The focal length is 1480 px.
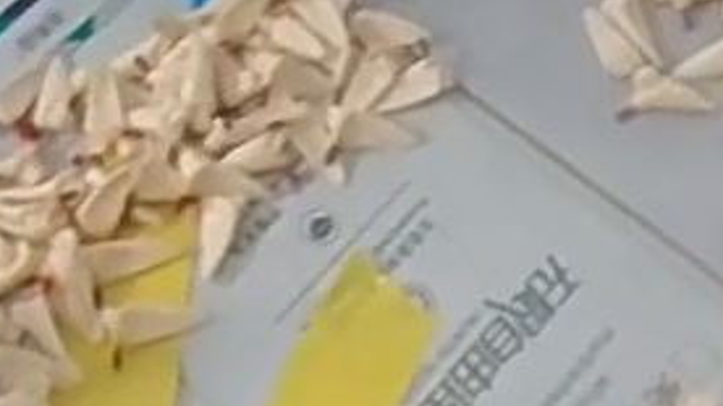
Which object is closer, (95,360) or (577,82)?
(95,360)

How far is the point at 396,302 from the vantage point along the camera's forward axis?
0.250 metres

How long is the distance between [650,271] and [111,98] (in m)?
0.098

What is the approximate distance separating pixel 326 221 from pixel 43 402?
5.7 cm

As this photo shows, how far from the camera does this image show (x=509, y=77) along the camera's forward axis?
0.268 m

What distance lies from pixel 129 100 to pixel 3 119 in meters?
0.022

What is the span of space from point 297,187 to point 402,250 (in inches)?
0.85

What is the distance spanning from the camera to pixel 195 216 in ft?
0.829

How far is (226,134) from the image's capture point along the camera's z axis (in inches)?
10.06

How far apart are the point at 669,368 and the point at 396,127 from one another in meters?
0.063

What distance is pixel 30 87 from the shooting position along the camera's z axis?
26.1 centimetres

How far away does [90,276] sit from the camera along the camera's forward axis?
9.67 inches

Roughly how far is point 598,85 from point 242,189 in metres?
0.067

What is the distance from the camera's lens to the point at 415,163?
0.262m

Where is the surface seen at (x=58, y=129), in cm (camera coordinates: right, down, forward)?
(-5.3, -1.3, 25.8)

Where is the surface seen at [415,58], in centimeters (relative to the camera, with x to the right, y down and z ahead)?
(1.0, -2.6, 26.4)

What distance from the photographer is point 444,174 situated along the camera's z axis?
26.1 cm

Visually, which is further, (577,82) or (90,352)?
(577,82)

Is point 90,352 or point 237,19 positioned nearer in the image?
point 90,352

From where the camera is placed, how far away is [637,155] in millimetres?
262

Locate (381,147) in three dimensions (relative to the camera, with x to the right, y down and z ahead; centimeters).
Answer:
(0.3, -1.0, 26.2)
